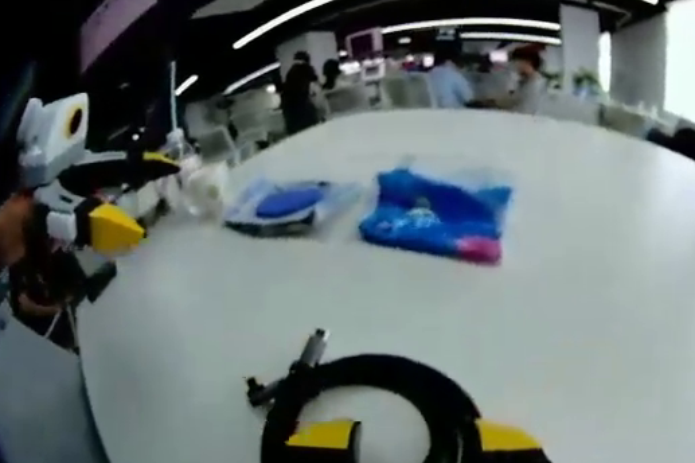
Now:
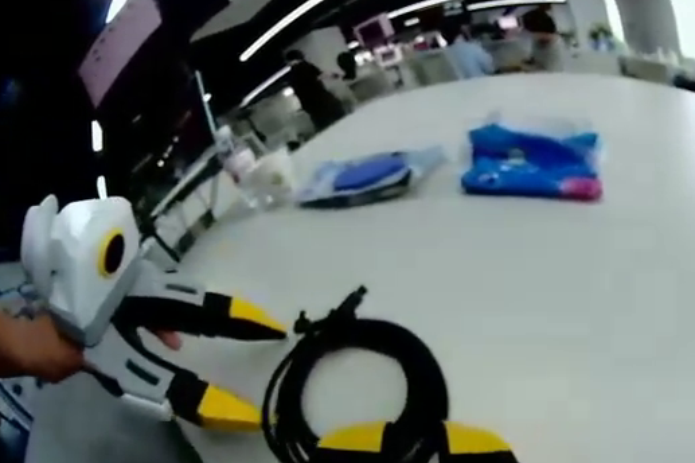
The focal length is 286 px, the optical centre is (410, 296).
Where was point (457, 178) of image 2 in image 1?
[358, 222]
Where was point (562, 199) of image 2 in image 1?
[459, 258]
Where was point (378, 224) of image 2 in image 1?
[275, 261]
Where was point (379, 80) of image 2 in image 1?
[356, 93]
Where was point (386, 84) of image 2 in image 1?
[362, 99]
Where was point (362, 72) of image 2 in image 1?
[341, 83]
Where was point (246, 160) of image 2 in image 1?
[191, 167]
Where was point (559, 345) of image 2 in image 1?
[389, 425]
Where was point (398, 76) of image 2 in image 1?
[376, 92]
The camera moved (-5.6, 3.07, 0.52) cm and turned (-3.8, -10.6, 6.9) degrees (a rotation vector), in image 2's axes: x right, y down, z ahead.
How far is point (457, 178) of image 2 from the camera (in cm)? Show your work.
Match in image 1: (358, 222)
Lens distortion: too large to triangulate
Depth by eye ≈ 27.9 cm
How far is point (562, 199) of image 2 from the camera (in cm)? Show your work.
Match in image 1: (459, 258)
Lens distortion: too large to triangulate
Depth by eye ≈ 20.6 cm
